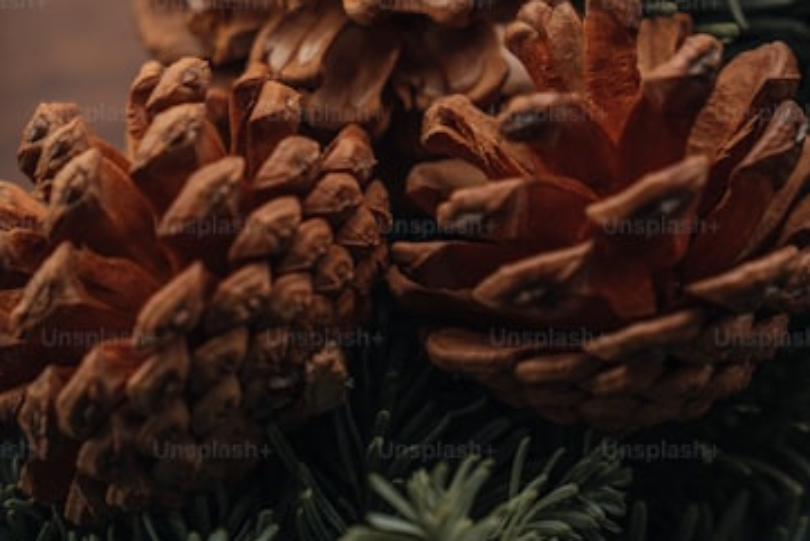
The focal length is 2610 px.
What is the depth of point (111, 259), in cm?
29.4
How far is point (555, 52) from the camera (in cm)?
29.9
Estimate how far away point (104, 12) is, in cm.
43.8
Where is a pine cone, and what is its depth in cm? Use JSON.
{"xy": [620, 218], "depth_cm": 28.5}
